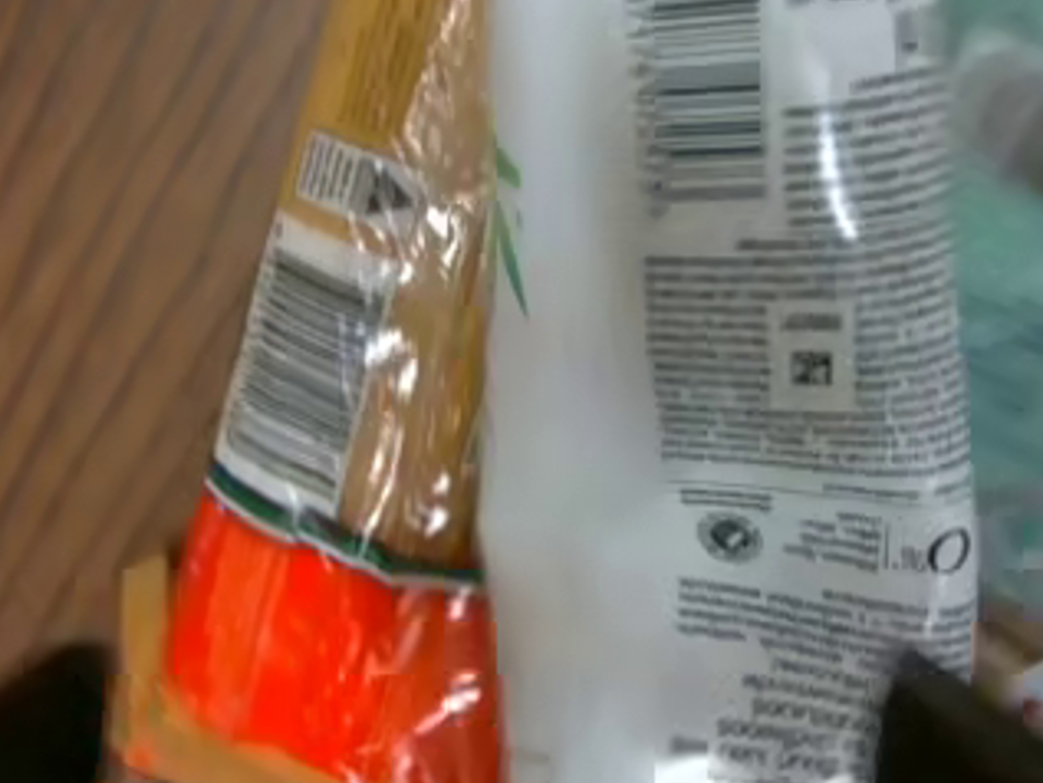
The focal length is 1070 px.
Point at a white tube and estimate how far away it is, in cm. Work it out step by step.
Position in the image: (725, 320)
Edge pixels: (488, 319), (955, 319)
Apparent span = 955 - 488 = 467 px
Physical span ≈ 5.7 cm
Depth = focal length · physical span / apparent span = 1070 · 5.7 / 467 = 13.1 cm
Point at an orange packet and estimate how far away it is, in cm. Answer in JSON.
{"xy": [333, 616], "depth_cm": 17.1}
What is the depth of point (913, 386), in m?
0.124
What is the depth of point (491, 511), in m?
0.151
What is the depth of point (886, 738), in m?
0.092
